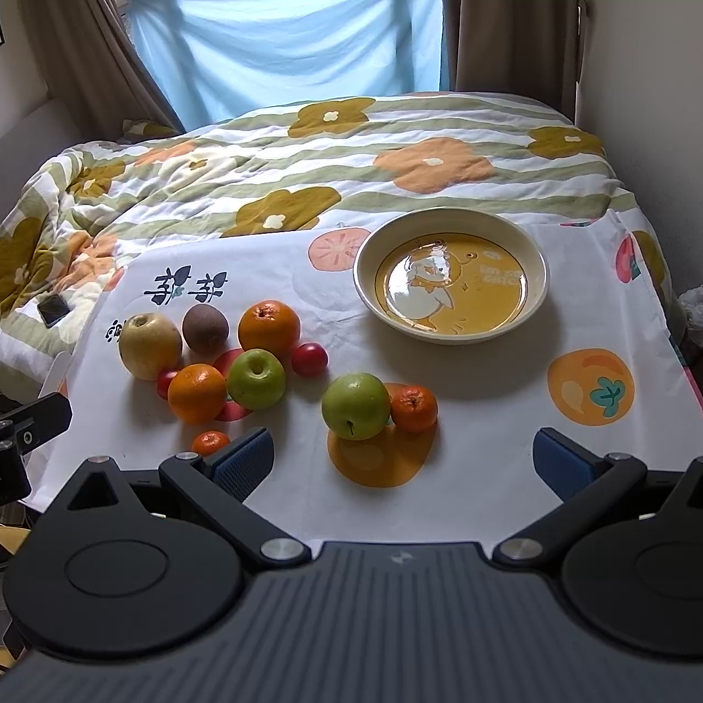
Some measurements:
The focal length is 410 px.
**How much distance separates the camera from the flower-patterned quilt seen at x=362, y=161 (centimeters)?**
96.4cm

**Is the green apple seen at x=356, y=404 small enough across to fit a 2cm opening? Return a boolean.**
false

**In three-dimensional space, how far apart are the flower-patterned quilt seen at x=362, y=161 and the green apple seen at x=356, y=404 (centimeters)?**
82.7cm

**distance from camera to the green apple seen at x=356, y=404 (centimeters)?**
30.1cm

